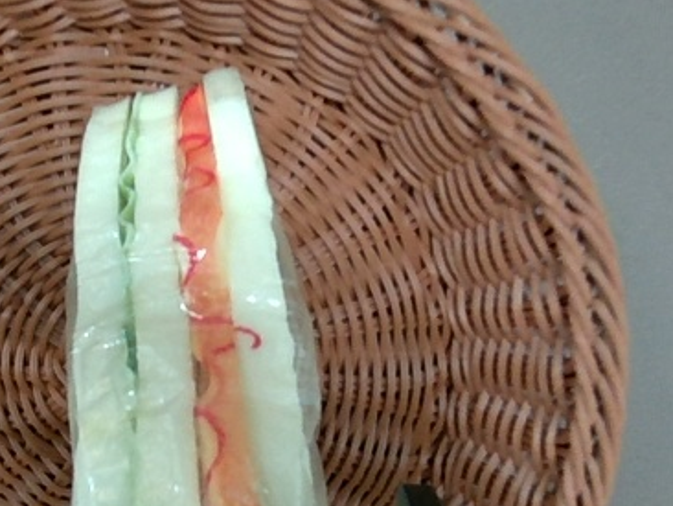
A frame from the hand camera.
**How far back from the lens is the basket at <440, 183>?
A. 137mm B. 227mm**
B. 227mm

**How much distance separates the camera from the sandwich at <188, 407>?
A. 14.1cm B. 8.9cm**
A. 14.1cm

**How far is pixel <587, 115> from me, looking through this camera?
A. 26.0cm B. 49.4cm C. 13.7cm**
A. 26.0cm

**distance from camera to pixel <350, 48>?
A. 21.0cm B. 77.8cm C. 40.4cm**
A. 21.0cm

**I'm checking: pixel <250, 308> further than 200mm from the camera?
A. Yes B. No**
B. No

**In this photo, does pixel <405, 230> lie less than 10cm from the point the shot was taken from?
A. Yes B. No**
B. No

